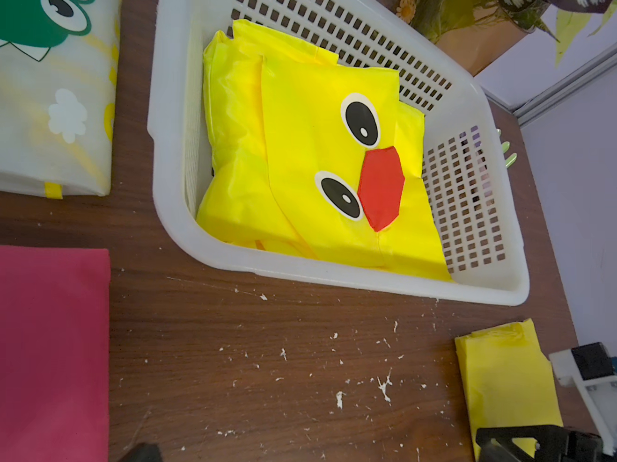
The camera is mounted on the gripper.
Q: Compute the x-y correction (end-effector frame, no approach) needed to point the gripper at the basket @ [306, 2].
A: 1 cm to the left; 16 cm up
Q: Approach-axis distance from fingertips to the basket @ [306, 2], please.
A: 29 cm
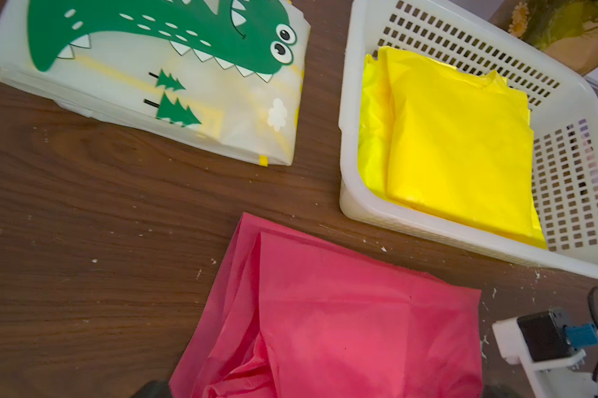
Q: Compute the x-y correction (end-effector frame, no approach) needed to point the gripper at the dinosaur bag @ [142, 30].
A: 16 cm to the left; 10 cm up
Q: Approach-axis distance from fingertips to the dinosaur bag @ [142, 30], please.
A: 24 cm
